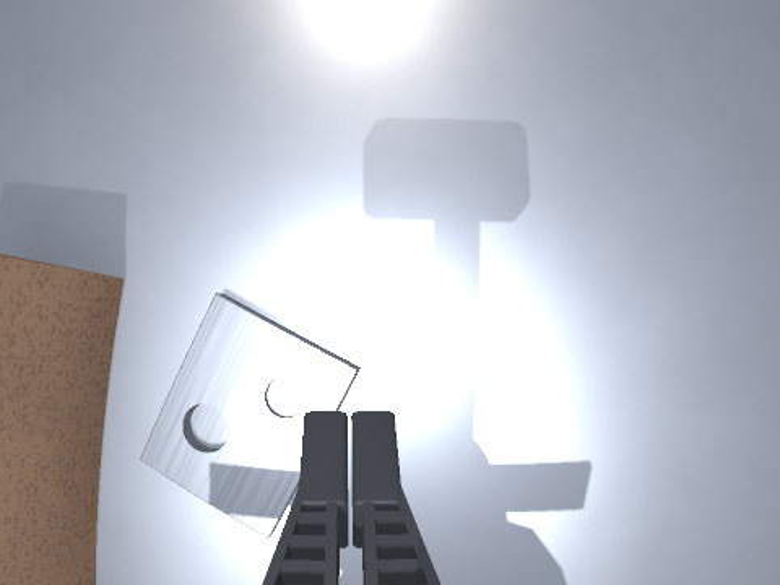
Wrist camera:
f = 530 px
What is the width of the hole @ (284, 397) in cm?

About 1.4 cm.

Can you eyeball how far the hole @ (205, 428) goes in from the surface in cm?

About 0.7 cm.

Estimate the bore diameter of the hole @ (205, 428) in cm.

About 1.7 cm.

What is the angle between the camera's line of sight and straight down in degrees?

About 4 degrees.

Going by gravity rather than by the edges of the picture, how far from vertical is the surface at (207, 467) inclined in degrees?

About 90 degrees.

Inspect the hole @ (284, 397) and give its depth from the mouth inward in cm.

About 0.3 cm.

